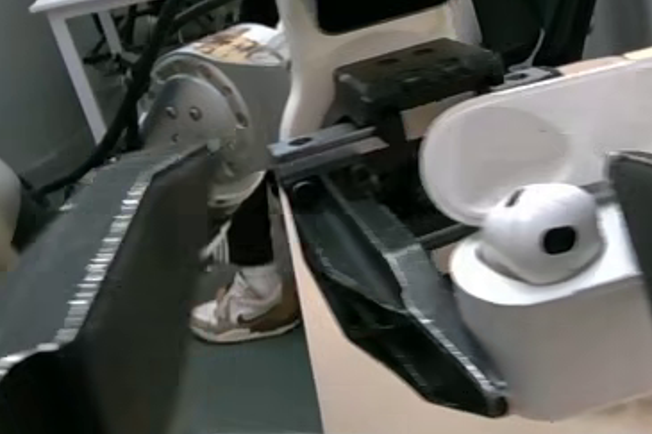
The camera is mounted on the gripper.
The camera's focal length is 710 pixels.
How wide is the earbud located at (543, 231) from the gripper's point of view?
around 1.7 cm
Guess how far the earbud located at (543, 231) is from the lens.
around 10.0 cm
